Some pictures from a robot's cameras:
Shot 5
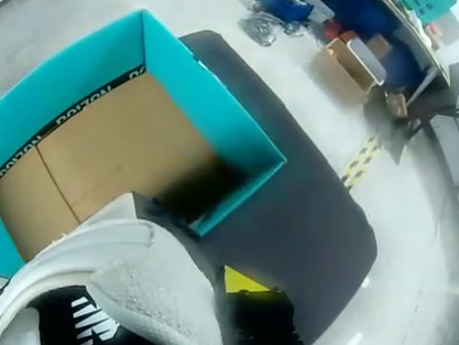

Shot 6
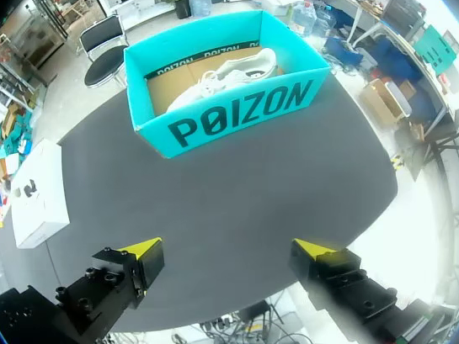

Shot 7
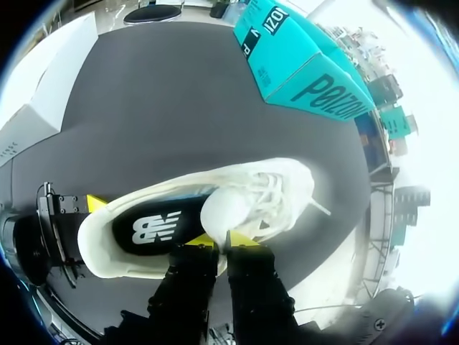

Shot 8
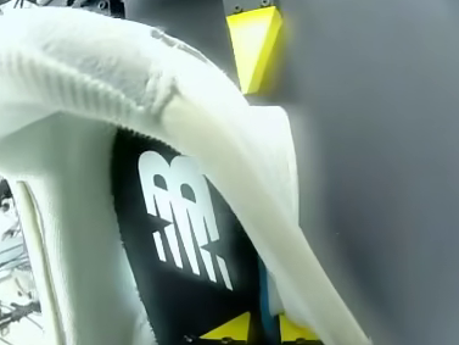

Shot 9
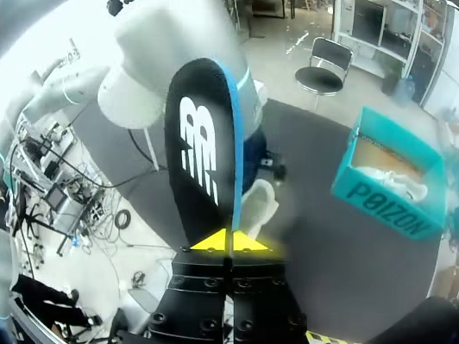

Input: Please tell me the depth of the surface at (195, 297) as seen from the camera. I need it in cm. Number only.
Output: 6.4
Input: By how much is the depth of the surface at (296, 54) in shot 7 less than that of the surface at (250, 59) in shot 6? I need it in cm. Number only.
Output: 21.2
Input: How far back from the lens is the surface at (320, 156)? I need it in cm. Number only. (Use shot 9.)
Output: 57.0
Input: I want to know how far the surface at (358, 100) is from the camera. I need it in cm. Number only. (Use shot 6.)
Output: 131.7
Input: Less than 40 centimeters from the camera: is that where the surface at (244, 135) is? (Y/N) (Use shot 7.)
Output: Y.
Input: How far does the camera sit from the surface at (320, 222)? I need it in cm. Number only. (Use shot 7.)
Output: 28.3
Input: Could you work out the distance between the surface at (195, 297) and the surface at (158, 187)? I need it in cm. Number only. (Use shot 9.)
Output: 60.6
